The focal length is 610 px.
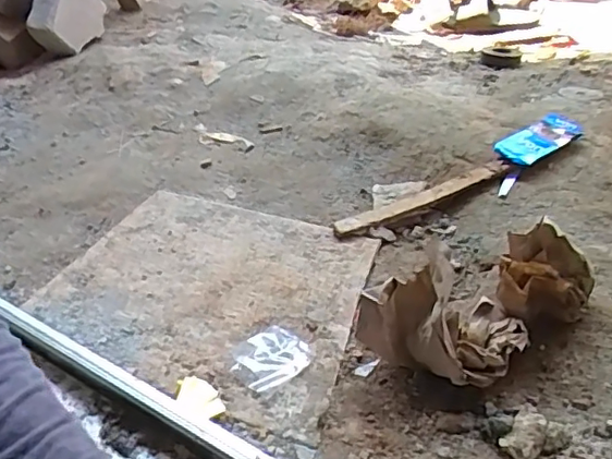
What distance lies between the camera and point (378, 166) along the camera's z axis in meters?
0.868

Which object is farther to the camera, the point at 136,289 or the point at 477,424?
the point at 136,289

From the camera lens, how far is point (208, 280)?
719 mm

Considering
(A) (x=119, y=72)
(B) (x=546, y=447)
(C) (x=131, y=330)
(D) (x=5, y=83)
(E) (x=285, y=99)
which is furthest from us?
(D) (x=5, y=83)

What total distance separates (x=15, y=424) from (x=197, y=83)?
0.893 meters

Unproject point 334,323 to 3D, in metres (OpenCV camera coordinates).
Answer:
(0.030, 0.098, 0.641)

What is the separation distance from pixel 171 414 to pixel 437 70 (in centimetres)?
87.9

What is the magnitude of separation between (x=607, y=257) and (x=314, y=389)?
0.333 metres

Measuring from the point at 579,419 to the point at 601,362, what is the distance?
0.204ft

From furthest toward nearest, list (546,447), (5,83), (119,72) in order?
(5,83)
(119,72)
(546,447)

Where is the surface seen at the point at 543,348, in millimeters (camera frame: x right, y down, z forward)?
(221, 110, 566)

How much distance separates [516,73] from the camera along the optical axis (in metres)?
1.078

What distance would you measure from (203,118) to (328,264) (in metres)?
0.452

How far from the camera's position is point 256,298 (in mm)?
684

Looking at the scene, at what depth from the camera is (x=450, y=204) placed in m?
0.762

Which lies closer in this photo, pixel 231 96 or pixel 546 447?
pixel 546 447

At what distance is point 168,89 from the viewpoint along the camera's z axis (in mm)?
1105

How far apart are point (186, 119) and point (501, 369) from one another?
0.720 metres

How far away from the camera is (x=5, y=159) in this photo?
3.312ft

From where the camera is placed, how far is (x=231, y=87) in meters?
1.097

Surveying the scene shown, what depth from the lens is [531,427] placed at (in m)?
0.489

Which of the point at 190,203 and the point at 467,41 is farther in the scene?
the point at 467,41

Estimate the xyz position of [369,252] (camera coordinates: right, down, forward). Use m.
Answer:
(0.076, 0.027, 0.731)
